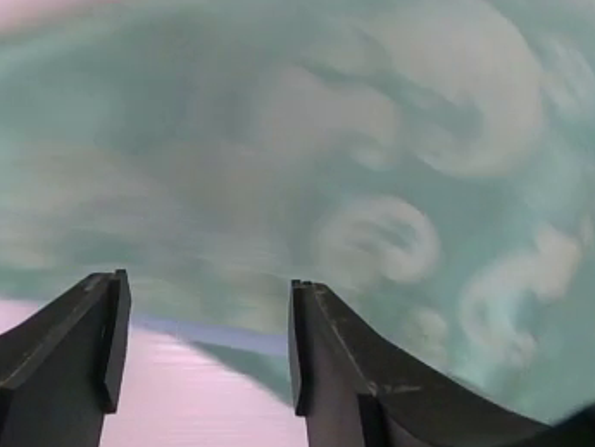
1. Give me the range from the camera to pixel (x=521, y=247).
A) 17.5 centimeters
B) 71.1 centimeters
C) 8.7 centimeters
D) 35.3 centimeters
D
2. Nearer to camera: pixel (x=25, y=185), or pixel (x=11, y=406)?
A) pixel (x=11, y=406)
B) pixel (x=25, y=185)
A
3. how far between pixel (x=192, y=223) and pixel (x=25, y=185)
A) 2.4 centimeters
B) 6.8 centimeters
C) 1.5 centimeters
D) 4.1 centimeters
B
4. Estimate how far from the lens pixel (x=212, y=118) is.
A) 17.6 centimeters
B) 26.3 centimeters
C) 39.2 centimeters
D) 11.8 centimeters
B
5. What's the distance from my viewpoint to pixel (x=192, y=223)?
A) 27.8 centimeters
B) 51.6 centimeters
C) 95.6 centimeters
A
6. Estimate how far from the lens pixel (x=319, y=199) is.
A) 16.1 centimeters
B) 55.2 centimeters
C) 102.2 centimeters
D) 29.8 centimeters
D
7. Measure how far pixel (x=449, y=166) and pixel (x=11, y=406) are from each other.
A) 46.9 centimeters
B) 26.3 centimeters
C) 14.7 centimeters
B
